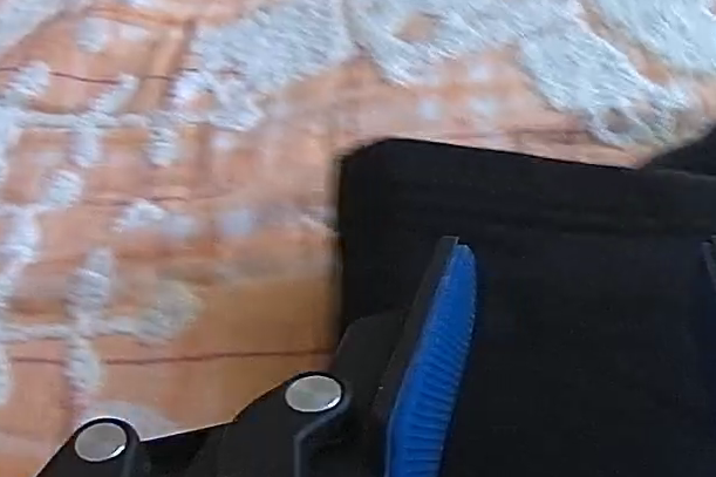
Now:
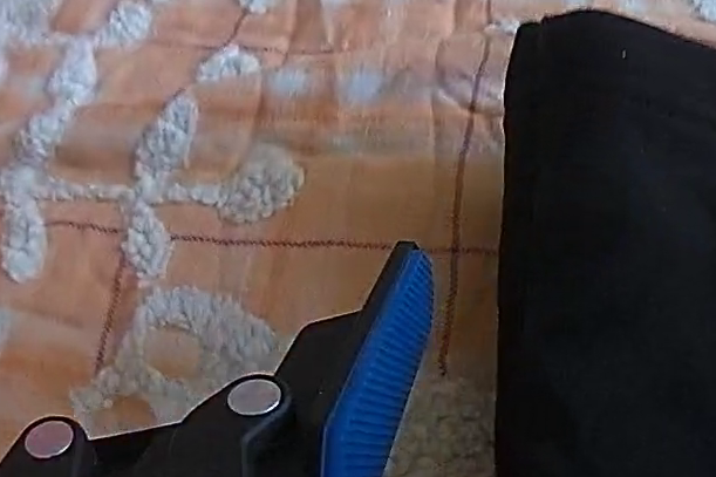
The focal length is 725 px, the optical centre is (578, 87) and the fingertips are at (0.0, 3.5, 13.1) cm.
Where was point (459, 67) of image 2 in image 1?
[323, 193]
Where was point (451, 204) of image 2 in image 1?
[319, 314]
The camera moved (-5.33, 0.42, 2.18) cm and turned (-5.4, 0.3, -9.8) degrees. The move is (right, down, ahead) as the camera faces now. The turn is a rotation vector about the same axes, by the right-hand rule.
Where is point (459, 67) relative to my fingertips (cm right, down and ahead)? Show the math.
In image 1: (323, 193)
Lens distortion: too large to triangulate
Depth by eye: about 20.3 cm
Right of the camera = (x - centre x) * depth / focal length = (459 - 578) * 20.3 / 725 = -3.3 cm
Down from the camera = (y - centre y) * depth / focal length = (67 - 87) * 20.3 / 725 = -0.6 cm
Offset = (right, down, depth) - fingertips = (-3.3, -0.6, 20.3) - (0.0, 3.5, 13.1) = (-3.3, -4.1, 7.2) cm
Would the fingertips close on that exact spot? no
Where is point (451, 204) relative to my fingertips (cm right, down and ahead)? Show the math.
In image 1: (319, 314)
Lens distortion: too large to triangulate
Depth by eye: about 17.4 cm
Right of the camera = (x - centre x) * depth / focal length = (451 - 578) * 17.4 / 725 = -3.0 cm
Down from the camera = (y - centre y) * depth / focal length = (204 - 87) * 17.4 / 725 = 2.8 cm
Offset = (right, down, depth) - fingertips = (-3.0, 2.8, 17.4) - (0.0, 3.5, 13.1) = (-3.0, -0.7, 4.3) cm
Would the fingertips close on that exact spot? no
